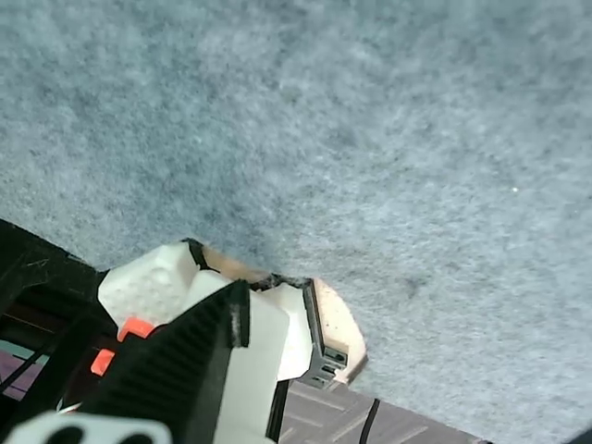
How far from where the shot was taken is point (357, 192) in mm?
149

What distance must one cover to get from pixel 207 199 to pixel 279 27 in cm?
7.3

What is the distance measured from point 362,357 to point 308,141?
130mm

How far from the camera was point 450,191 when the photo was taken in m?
0.142

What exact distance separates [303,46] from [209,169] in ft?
0.192

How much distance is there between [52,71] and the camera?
0.141 metres

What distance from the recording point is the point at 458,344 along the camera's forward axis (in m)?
0.195

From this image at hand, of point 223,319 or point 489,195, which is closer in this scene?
point 223,319

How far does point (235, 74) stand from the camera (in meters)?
0.129

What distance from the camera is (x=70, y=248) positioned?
20.2 cm

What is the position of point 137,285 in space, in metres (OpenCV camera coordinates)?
(-0.071, 0.031, 0.197)

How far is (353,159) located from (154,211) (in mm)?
87

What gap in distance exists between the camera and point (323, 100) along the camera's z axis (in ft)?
0.422

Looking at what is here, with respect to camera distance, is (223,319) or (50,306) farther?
(50,306)

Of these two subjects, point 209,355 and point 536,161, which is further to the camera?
point 536,161

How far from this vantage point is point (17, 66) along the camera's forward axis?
141mm

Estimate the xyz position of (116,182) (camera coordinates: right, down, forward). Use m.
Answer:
(-0.069, -0.014, 0.169)

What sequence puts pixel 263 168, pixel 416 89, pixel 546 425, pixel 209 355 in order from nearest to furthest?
pixel 209 355 → pixel 416 89 → pixel 263 168 → pixel 546 425

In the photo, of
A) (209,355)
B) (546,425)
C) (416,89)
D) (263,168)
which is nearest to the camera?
(209,355)

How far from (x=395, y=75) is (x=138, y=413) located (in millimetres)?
105

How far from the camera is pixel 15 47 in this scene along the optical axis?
0.137 metres

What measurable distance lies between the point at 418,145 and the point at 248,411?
0.111 metres

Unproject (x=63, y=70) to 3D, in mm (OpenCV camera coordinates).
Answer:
(-75, -49, 140)
